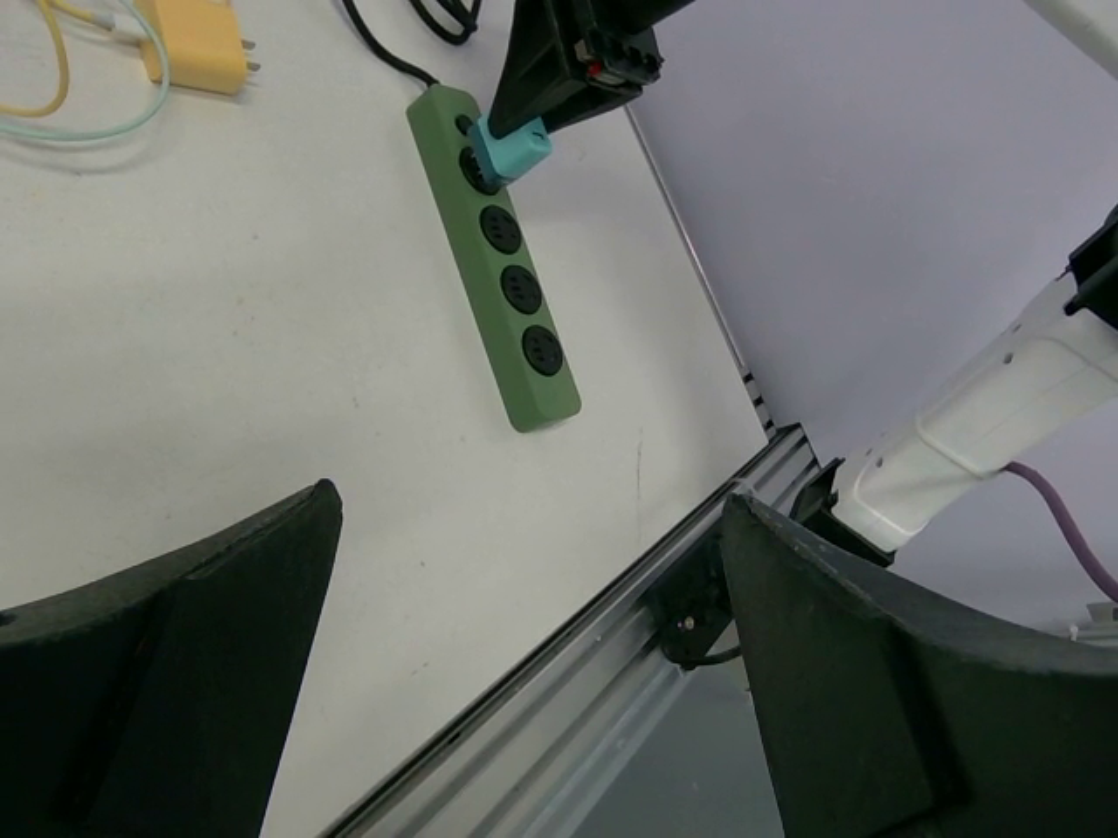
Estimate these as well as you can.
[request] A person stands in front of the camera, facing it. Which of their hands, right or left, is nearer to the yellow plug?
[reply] right
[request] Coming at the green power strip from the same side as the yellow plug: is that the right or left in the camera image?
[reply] left
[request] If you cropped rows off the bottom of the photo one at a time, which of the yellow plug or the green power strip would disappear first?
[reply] the green power strip
